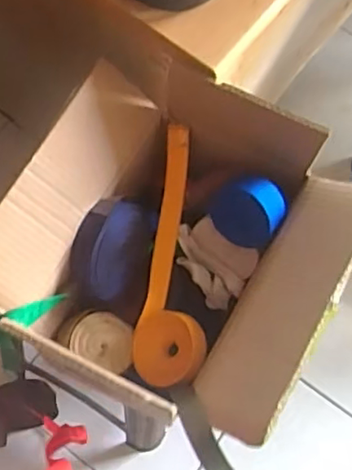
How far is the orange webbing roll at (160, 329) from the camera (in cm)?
71.9
